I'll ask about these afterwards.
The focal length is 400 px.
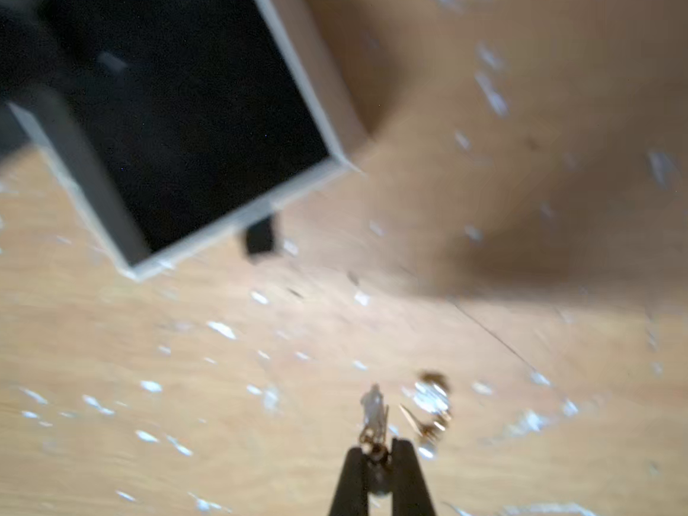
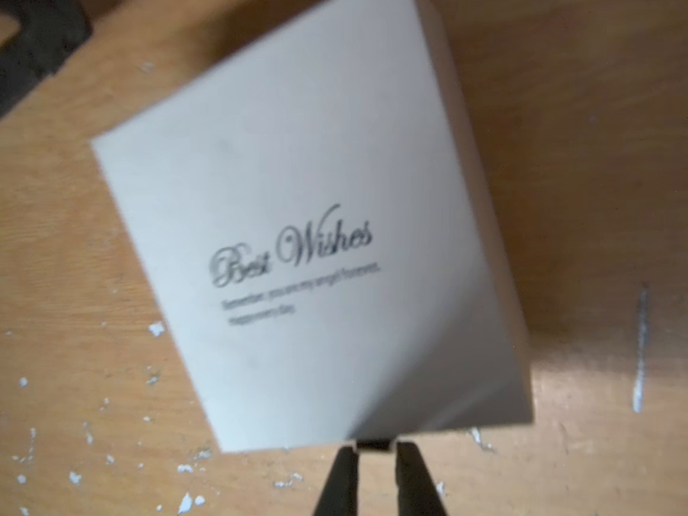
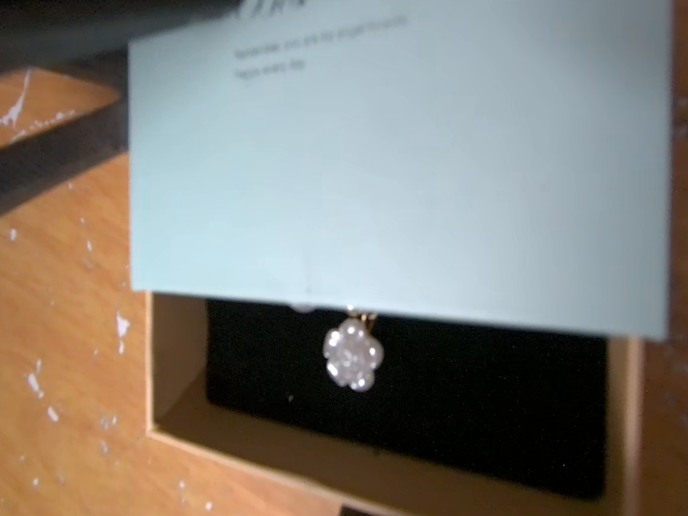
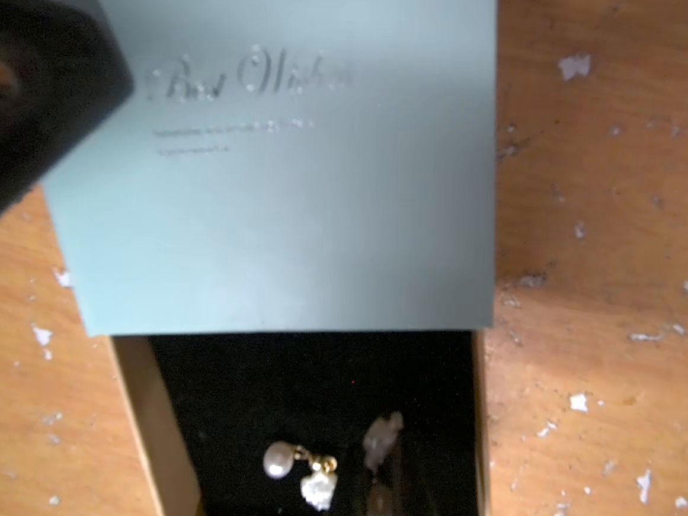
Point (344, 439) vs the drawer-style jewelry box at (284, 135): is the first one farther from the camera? yes
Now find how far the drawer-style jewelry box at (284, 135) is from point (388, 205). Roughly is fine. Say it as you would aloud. two centimetres
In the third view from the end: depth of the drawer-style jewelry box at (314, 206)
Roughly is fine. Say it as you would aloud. eight centimetres
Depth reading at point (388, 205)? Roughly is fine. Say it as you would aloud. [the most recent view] eight centimetres
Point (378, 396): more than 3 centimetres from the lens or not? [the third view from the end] yes
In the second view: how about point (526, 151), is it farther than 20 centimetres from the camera no
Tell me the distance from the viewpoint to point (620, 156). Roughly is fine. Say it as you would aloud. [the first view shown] ten centimetres
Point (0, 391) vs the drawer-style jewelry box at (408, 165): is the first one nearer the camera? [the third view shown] no
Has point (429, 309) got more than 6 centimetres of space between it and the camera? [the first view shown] yes
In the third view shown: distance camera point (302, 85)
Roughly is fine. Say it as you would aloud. seven centimetres
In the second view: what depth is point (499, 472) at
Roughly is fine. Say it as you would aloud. twelve centimetres
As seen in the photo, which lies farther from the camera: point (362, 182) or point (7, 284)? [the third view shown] point (7, 284)
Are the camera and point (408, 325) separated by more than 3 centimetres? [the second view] yes
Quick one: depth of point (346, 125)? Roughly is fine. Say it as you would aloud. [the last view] seven centimetres
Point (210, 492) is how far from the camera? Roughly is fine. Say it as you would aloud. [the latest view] thirteen centimetres
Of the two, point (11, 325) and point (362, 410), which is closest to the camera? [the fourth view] point (362, 410)
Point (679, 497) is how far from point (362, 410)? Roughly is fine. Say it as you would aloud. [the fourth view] eleven centimetres
